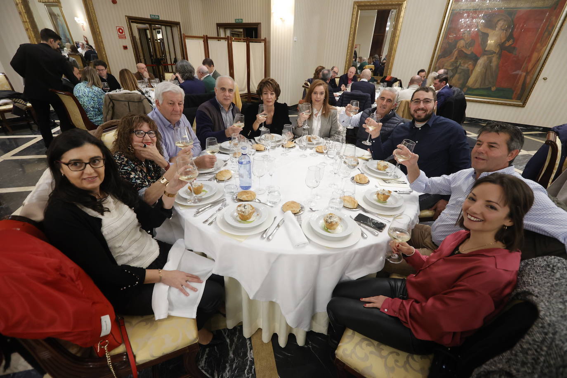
The black leather trousers at (372, 317): how wide? (in meters)
=> 0.38 m
How far into the scene is the black leather trousers at (372, 317), counting from the camera? (in meters)
=> 1.23 m
Before I do anything, I need to know how wide the folded white napkin at (173, 294) is. (in meters)
=> 0.21 m
I need the length of the white plate at (327, 242). (in meters)
=> 0.25 m
need distance the folded white napkin at (173, 294) to the man wearing glasses at (428, 143)
(in meters)
=> 2.16 m
